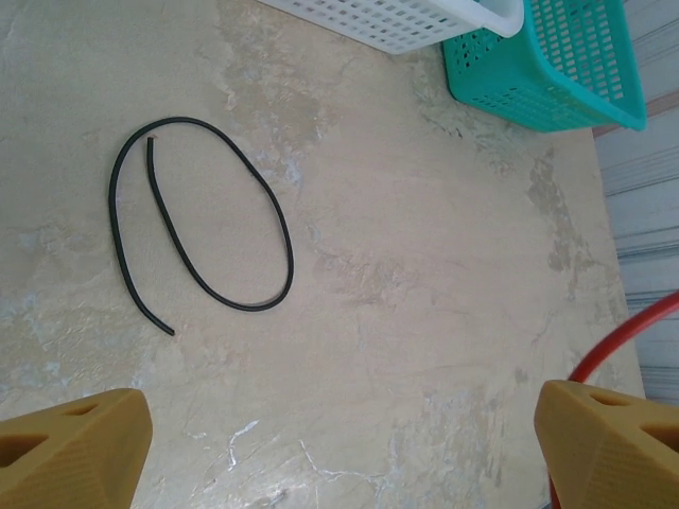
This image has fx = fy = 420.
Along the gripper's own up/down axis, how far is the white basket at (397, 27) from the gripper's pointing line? 8.9 cm up.
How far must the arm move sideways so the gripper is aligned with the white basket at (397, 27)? 4.5 cm right.
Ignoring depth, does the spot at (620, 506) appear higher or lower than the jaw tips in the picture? Lower.
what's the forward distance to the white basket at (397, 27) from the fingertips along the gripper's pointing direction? 29.1 cm.
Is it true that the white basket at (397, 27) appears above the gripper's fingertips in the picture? Yes.
